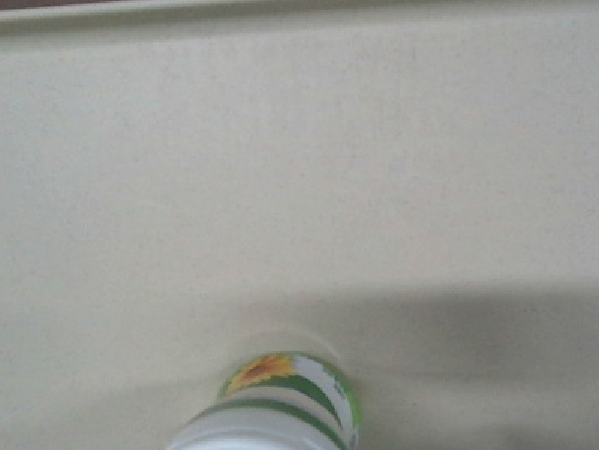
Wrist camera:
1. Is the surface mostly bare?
Yes, mostly bare.
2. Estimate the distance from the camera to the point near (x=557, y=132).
Roughly 7.5 inches
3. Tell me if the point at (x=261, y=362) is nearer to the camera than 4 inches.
Nope
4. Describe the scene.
A mostly white container with green bands and a yellow flower picture sits at the bottom of the view. It is on a plain, pale beige surface with a raised edge along the top. A soft shadow falls across the lower right.
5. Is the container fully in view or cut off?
It is cut off by the bottom edge of the photo.
